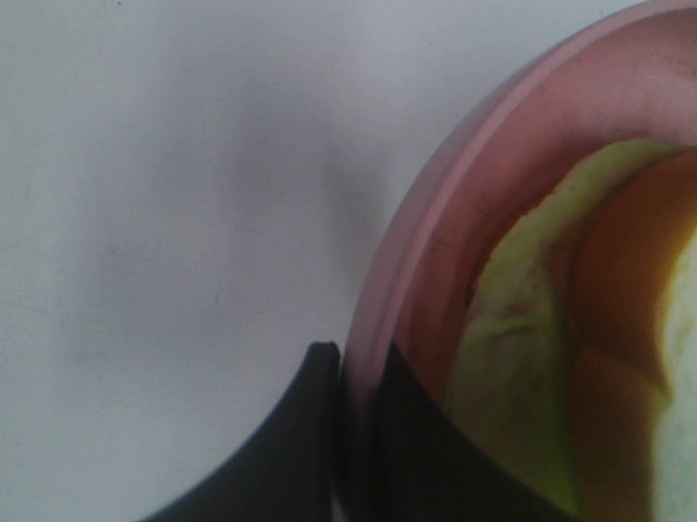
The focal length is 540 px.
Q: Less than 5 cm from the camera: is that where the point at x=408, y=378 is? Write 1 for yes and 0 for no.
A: 0
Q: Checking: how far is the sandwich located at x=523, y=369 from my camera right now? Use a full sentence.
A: The sandwich located at x=523, y=369 is at a depth of 12.2 cm.
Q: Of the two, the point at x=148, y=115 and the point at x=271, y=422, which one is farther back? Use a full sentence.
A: Of the point at x=148, y=115 and the point at x=271, y=422, the one sitting further away is the point at x=148, y=115.
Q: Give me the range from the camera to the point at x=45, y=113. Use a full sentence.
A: The z-distance from the camera to the point at x=45, y=113 is 19.5 cm.
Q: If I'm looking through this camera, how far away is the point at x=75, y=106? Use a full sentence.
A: From the viewpoint of this photo, the point at x=75, y=106 is 20.0 cm away.
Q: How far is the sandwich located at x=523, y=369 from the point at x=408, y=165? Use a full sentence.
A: The sandwich located at x=523, y=369 and the point at x=408, y=165 sit about 15.7 cm from each other.
